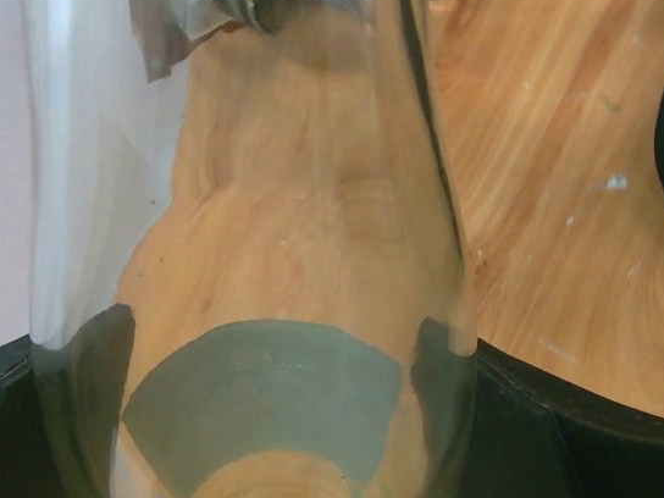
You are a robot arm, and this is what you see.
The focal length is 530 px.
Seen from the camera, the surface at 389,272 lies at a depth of 25 centimetres.
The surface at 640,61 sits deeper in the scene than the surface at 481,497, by 20 centimetres.
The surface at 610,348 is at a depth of 28 centimetres.
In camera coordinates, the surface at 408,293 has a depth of 25 centimetres.
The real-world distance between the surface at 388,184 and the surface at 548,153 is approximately 12 centimetres.
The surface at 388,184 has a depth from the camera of 25 centimetres.
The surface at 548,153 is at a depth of 32 centimetres.
